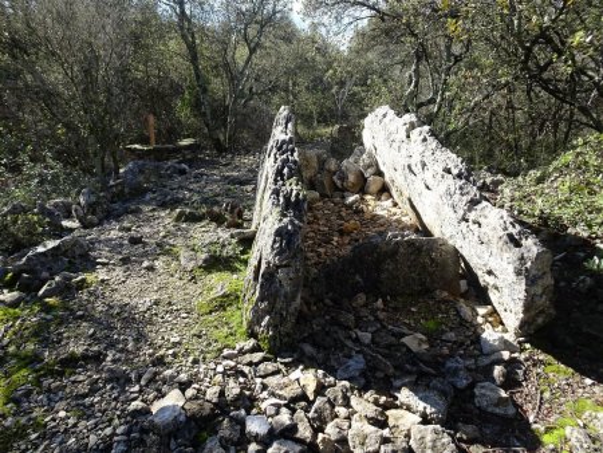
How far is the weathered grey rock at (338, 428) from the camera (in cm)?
266.6
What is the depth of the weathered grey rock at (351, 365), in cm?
319.1
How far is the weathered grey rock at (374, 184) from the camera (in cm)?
602.0
